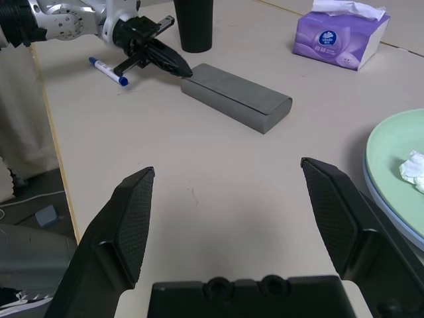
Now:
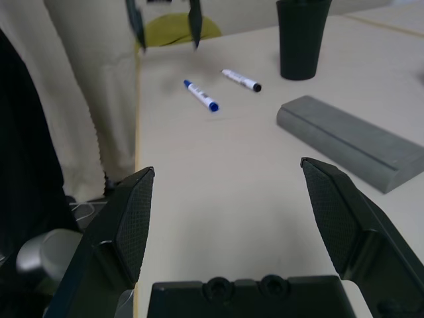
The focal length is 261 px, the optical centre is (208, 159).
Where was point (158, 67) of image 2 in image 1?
[56, 45]
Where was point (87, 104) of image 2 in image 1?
out of view
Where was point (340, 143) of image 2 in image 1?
[230, 100]
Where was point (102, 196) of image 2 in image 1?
[11, 196]
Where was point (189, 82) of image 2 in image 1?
[94, 59]
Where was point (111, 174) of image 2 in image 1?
[19, 171]
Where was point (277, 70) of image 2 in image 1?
[178, 44]
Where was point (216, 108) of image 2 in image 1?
[126, 83]
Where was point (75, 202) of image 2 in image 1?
out of view
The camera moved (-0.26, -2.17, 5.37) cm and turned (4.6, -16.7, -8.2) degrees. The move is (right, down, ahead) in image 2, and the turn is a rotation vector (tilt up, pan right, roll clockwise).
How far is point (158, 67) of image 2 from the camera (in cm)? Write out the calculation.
Match in image 1: (56, 45)
Lens distortion: small
Without the rotation = (56, 45) rotated by (-4.6, 16.7, 8.2) degrees = (161, 67)
Parallax in x = 161 - 158 = 3 px, too small to triangulate
Depth by eye ~ 59.0 cm
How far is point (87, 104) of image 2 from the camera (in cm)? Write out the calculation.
Match in image 1: out of view, so can't triangulate
Depth by eye ~ 126.9 cm
